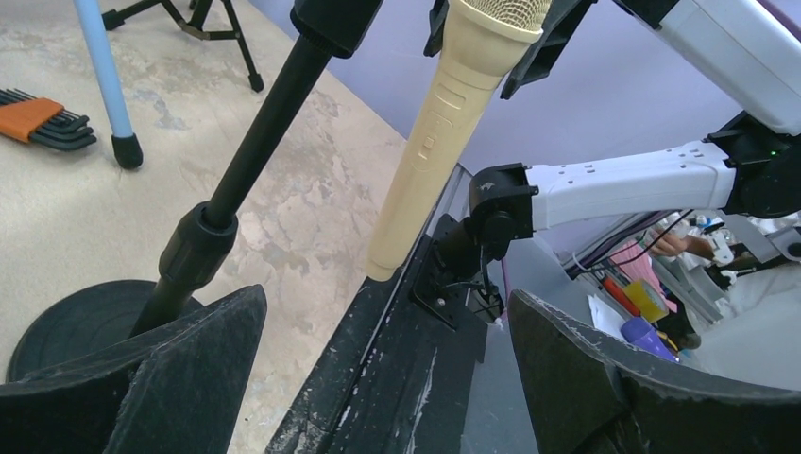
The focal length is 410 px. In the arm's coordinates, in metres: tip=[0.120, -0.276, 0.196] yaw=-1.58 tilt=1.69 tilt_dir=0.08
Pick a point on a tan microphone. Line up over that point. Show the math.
Tan microphone: pixel (493, 27)
Spot straight below the gripper: below the image
Offset right in the image ~ 0.000 m
Offset up in the image ~ 0.104 m
Image right, in the arm's axes = (cos(yaw), sin(yaw)) = (cos(-1.58), sin(-1.58)) = (-0.009, -1.000)
Image up, in the arm's axes = (-sin(yaw), cos(yaw)) = (1.000, -0.009)
Move = offset right * image right + offset up * image up = 0.000 * (-0.009, -1.000) + 0.104 * (1.000, -0.009) = (0.104, -0.001) m
Target = tip + move = (0.120, -0.276) + (0.104, -0.001) = (0.224, -0.277) m
Length of the move = sqrt(0.104**2 + (-0.001)**2) = 0.104 m
Already lined up (within 0.02 m)? 0.104 >= 0.02, so no
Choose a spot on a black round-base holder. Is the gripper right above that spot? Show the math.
Black round-base holder: pixel (87, 322)
Spot straight below the gripper: below the image
Offset right in the image ~ -0.099 m
Offset up in the image ~ 0.048 m
Image right, in the arm's axes = (cos(yaw), sin(yaw)) = (cos(-1.58), sin(-1.58)) = (-0.009, -1.000)
Image up, in the arm's axes = (-sin(yaw), cos(yaw)) = (1.000, -0.009)
Move = offset right * image right + offset up * image up = -0.099 * (-0.009, -1.000) + 0.048 * (1.000, -0.009) = (0.049, 0.099) m
Target = tip + move = (0.120, -0.276) + (0.049, 0.099) = (0.169, -0.177) m
Length of the move = sqrt(0.049**2 + 0.099**2) = 0.110 m
Lined up (within 0.02 m)? 0.110 >= 0.02, so no
